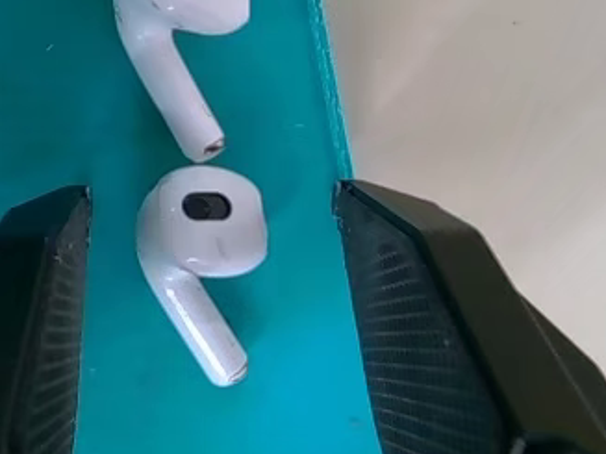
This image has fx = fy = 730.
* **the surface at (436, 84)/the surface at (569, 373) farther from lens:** surface at (436, 84)
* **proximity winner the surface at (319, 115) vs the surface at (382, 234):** surface at (382, 234)
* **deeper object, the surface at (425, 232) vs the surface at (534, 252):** surface at (534, 252)
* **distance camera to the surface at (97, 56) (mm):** 102
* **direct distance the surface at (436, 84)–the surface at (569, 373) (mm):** 62
